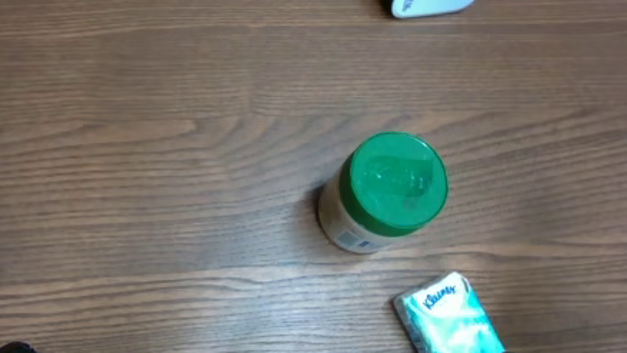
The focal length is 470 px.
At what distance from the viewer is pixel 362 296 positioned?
353 millimetres

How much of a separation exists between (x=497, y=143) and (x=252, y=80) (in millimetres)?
222

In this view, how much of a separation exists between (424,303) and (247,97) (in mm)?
213

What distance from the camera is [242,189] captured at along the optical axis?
0.360m

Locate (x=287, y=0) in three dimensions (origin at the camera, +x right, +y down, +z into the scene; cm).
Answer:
(-2.5, -15.9, 43.2)

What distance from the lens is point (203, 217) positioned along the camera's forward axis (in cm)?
34.6

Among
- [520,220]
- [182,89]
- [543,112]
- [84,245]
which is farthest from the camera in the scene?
[543,112]

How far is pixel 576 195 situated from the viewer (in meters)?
0.428

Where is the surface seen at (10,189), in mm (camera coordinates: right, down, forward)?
(-223, 9, 320)

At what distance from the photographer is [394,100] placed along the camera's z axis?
42.0cm

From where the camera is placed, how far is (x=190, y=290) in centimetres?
32.5

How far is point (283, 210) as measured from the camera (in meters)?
0.362

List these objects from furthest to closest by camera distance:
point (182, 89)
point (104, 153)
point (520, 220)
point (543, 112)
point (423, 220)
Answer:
point (543, 112) > point (520, 220) > point (182, 89) > point (104, 153) > point (423, 220)

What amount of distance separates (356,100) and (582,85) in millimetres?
228

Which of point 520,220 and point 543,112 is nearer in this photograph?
point 520,220

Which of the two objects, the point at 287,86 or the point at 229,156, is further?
the point at 287,86

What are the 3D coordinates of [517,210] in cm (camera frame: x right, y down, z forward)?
(17.1, 3.0, 40.9)

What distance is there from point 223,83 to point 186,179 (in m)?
0.090

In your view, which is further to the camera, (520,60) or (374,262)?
(520,60)

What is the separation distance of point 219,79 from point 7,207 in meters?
0.191

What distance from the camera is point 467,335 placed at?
331 mm

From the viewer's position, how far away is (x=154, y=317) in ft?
1.029

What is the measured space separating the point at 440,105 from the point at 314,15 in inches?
5.47
